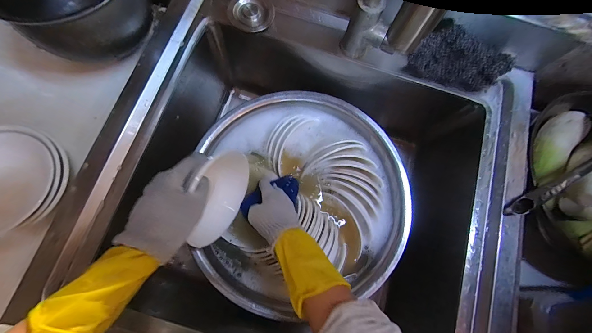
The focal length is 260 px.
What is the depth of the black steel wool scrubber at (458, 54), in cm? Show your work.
Endpoints: (422, 41), (492, 85)
True size ≈ 14.5 cm
Size in pixels = sqrt((492 - 422)^2 + (85 - 41)^2) = 83 px
Depth = focal length * true size / size in pixels = 260 * 14.5 / 83 = 45.4 cm
